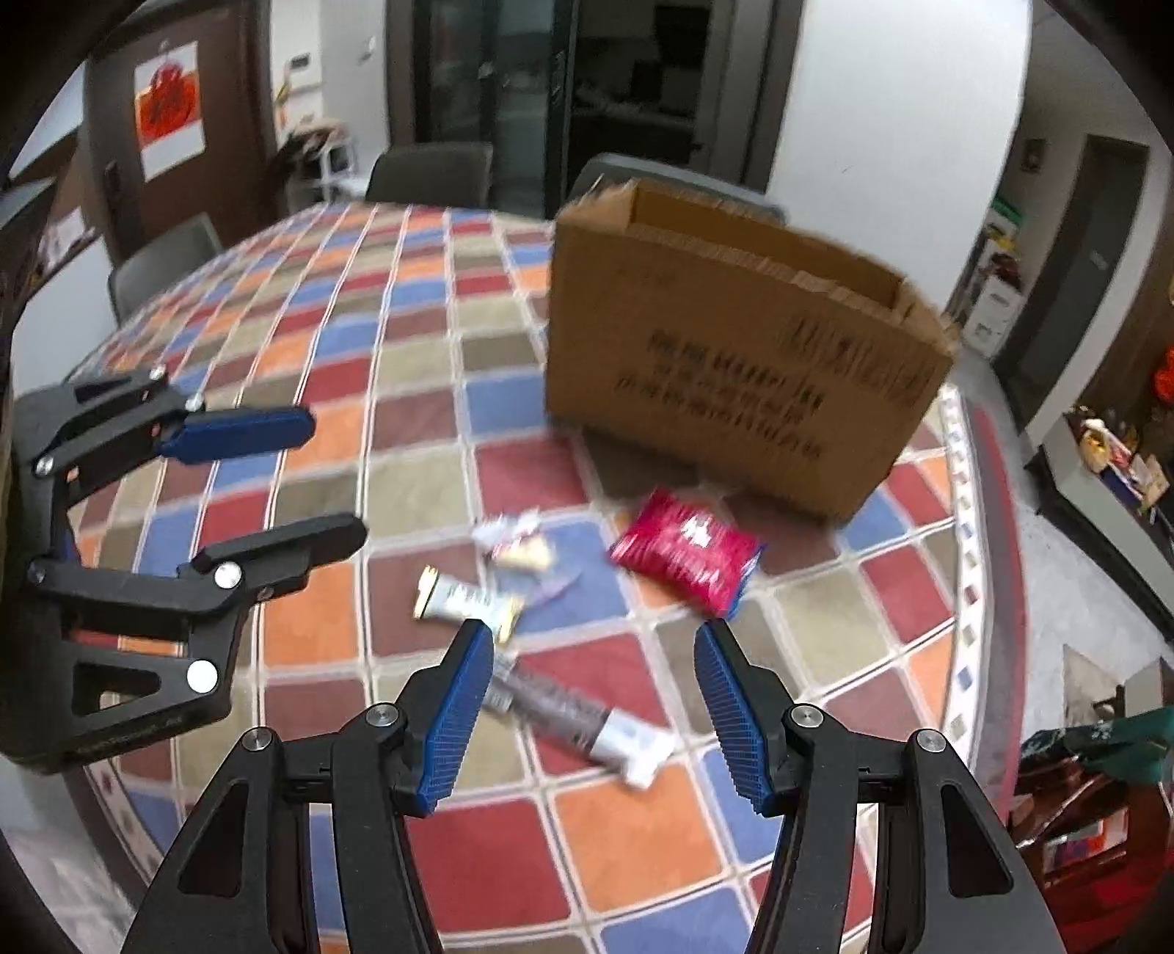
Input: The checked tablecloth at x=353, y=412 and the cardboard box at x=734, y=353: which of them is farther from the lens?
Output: I'd go with the checked tablecloth.
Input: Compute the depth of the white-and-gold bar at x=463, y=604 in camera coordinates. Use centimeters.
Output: Close to 22.5 centimeters.
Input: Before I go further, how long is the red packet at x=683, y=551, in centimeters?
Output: Somewhere around 7.6 centimeters.
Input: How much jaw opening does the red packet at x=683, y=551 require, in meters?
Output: Somewhere near 0.050 meters.
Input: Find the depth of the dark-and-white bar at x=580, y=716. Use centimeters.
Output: Approximately 19.0 centimeters.
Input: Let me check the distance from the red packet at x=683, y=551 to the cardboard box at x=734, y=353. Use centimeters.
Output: 11.0 centimeters or so.
